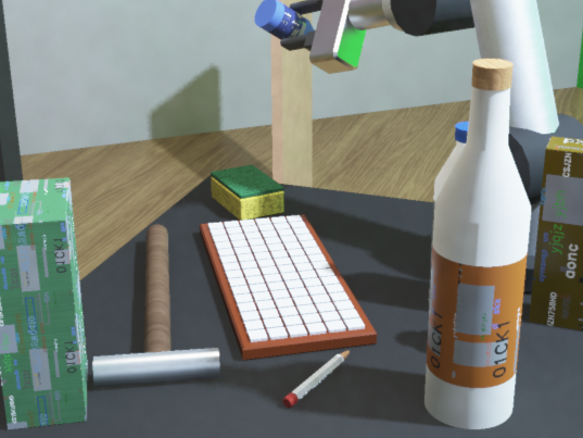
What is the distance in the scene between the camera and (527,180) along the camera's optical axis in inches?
39.18

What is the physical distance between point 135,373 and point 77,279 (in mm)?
97

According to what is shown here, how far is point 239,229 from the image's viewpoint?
1.169 meters

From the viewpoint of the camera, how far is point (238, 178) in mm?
1272

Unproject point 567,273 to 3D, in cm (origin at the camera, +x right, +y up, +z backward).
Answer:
(26.8, -5.3, -95.8)

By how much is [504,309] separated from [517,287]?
0.066ft

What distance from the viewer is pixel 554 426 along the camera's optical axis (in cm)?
82.8

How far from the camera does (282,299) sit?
1.007 metres

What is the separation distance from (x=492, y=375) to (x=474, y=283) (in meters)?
0.087

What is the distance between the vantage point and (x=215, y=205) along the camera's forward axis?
1.283m

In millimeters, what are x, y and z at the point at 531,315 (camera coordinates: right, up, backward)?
(240, -97, -989)

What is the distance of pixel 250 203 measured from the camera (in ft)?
4.037

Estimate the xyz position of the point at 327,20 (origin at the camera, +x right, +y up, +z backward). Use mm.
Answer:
(47, 261, -1302)

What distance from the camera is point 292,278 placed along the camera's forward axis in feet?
3.444

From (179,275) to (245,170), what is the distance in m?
0.248

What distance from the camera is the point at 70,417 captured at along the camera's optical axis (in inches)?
33.03
